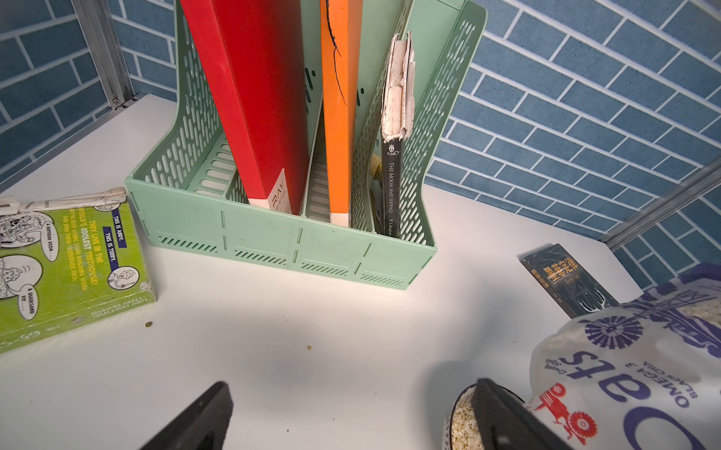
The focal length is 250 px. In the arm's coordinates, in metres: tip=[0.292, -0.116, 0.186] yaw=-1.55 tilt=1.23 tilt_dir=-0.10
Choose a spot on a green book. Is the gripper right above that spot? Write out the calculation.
Green book: pixel (73, 278)
Where the gripper would land: (286, 441)
Gap right in the image ≈ -0.207 m
Gap up in the image ≈ 0.101 m
Image right, in the arm's axes = (cos(yaw), sin(yaw)) = (cos(-1.55), sin(-1.55)) = (0.021, -1.000)
Image up, in the arm's axes = (-sin(yaw), cos(yaw)) = (1.000, 0.021)
Move = gap right · image right + gap up · image up = -0.207 · (0.021, -1.000) + 0.101 · (1.000, 0.021) = (0.097, 0.209) m
Goal = tip + move = (0.292, -0.116) + (0.097, 0.209) = (0.389, 0.093) m
Distance to move = √(0.097² + 0.209²) = 0.230 m
Lined up (within 0.02 m)? 0.230 ≥ 0.02, so no
